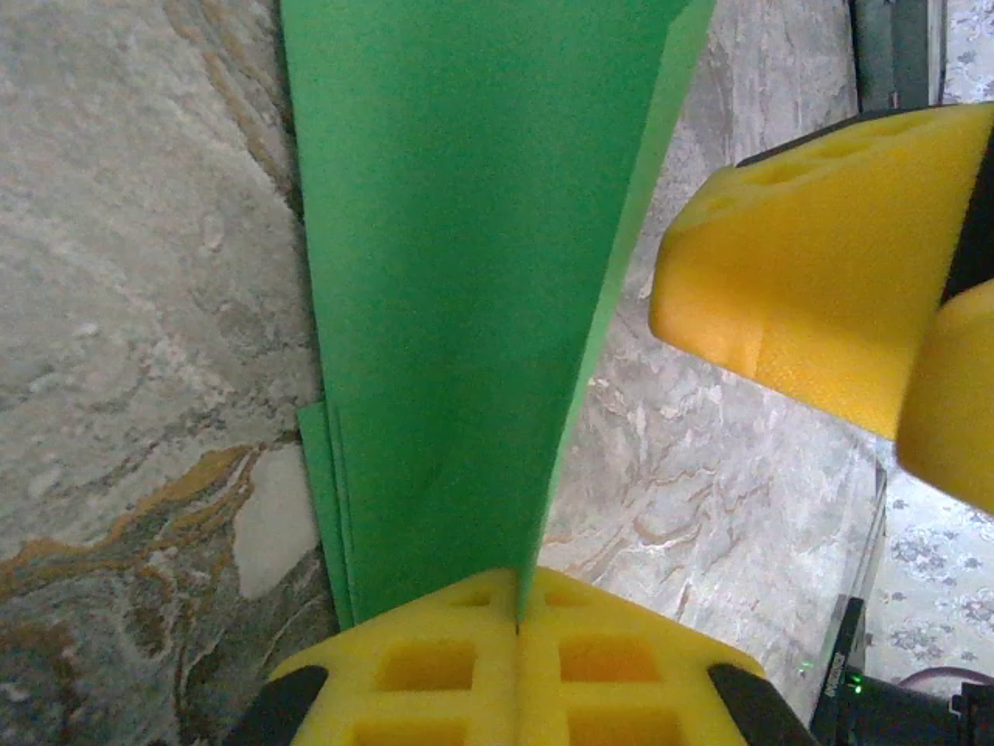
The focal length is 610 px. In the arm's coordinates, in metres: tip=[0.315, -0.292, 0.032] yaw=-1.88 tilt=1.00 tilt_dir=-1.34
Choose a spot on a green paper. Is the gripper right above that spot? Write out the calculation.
Green paper: at (482, 140)
Going straight down, the gripper lands at: (434, 581)
Gap right in the picture ≈ -0.009 m (measured in the arm's xy plane; from this camera angle, the point appears right of the landing spot)
Gap up in the picture ≈ 0.067 m
Picture right, in the arm's axes = (cos(yaw), sin(yaw)) = (cos(-1.88), sin(-1.88)) = (-0.304, -0.953)
Picture up, in the arm's axes = (-sin(yaw), cos(yaw)) = (0.953, -0.304)
Move = gap right * picture right + gap up * picture up = -0.009 * (-0.304, -0.953) + 0.067 * (0.953, -0.304) = (0.067, -0.012) m
Target = tip + move = (0.315, -0.292) + (0.067, -0.012) = (0.382, -0.304) m
Length of the move = sqrt(0.067^2 + (-0.012)^2) = 0.068 m
Lined up (within 0.02 m)? 0.068 >= 0.02, so no
